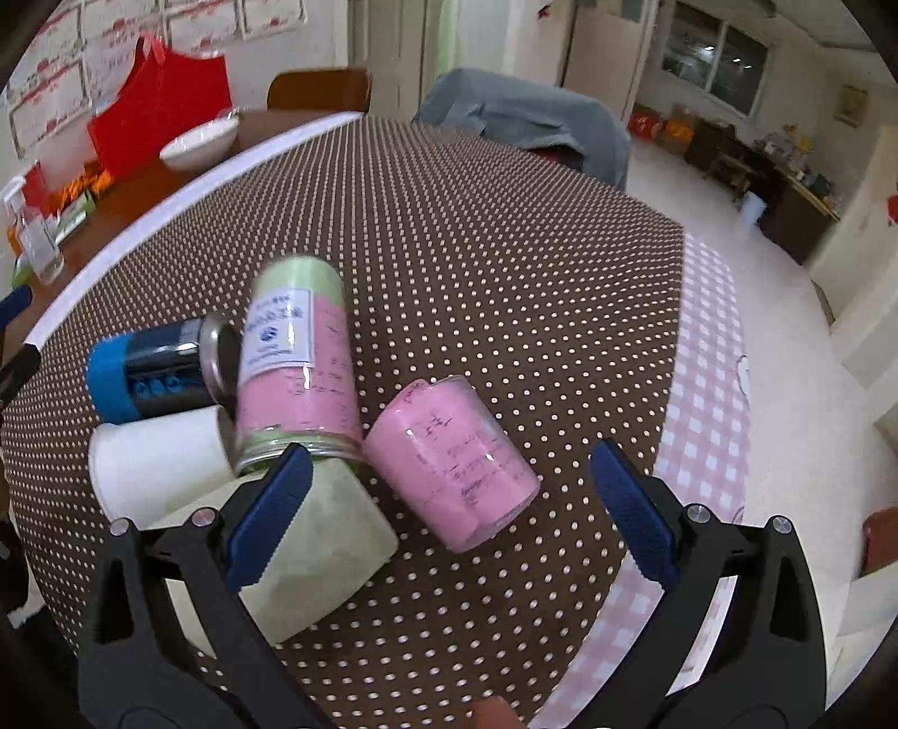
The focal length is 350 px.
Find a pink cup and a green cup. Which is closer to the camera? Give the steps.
Pink cup: pixel (452, 463), depth ≈ 13.3 cm
Green cup: pixel (315, 567), depth ≈ 10.1 cm
Compare the depths: 10.1 < 13.3
Closer to the camera: green cup
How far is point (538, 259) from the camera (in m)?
0.301
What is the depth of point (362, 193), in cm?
35.3
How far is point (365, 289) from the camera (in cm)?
26.3
